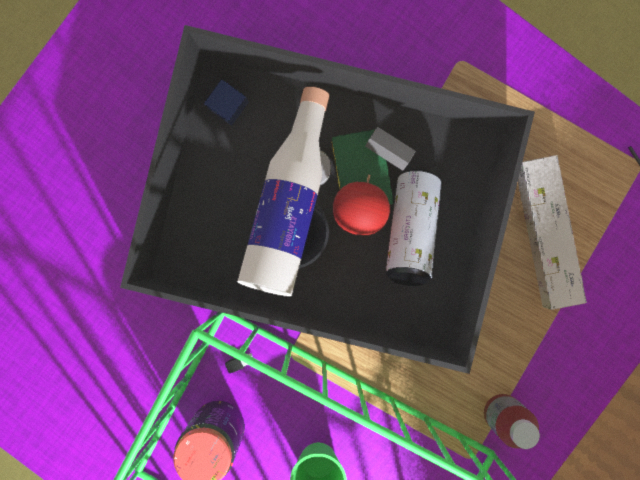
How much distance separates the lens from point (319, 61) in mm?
803

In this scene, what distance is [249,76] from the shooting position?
920 mm

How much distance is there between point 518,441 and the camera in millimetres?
821

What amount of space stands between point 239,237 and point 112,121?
22.0 cm

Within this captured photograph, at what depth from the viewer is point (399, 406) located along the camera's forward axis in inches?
36.15

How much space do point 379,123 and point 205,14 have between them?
10.30 inches

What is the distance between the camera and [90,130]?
925 millimetres

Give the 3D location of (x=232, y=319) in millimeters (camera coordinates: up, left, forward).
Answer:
(-101, 111, 919)

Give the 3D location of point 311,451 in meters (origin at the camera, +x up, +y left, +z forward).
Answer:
(-0.254, 0.010, 0.869)

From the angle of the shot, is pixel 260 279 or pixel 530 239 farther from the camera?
pixel 530 239

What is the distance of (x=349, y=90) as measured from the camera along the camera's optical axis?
905 millimetres

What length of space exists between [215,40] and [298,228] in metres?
0.235

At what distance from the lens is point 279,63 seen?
850 mm

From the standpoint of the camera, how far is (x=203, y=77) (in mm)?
920

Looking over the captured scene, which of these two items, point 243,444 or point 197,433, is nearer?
point 197,433

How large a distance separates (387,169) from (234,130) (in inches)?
7.92

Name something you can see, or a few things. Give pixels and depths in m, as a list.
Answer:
- can (413, 228): 0.844 m
- cube (226, 102): 0.883 m
